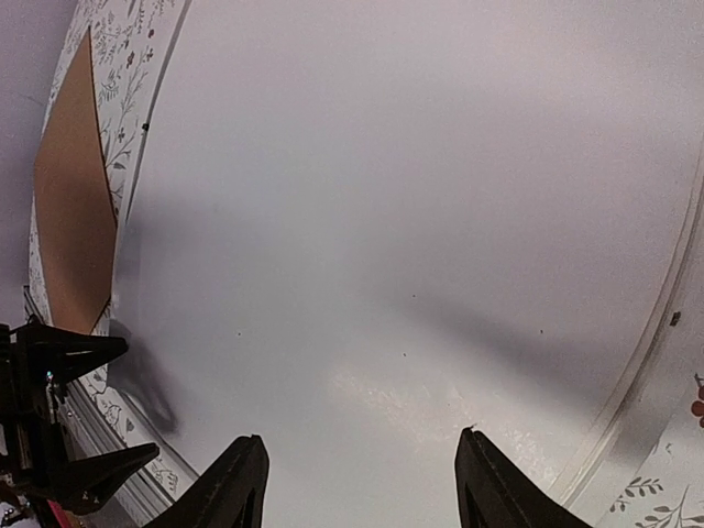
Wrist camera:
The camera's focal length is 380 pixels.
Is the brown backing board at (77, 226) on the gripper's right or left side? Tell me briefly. Left!
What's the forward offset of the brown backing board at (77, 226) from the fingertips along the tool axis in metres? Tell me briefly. Around 0.264 metres forward.
